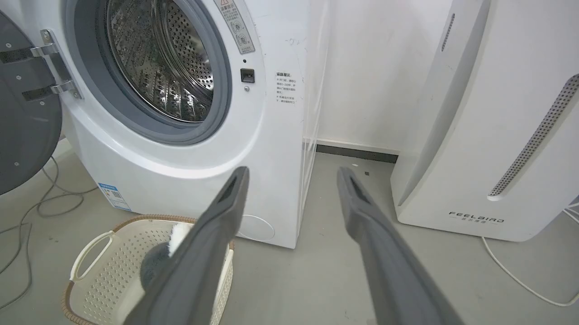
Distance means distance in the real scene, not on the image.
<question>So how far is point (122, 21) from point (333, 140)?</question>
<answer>Somewhere around 77.3 cm.</answer>
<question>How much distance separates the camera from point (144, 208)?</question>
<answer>Depth: 66.2 cm.</answer>
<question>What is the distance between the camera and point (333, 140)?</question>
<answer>96.3 cm.</answer>
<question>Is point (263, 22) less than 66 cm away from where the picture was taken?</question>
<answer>Yes</answer>
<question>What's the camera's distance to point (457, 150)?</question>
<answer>Approximately 49.1 cm.</answer>
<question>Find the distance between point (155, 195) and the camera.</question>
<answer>Somewhere near 60.3 cm.</answer>
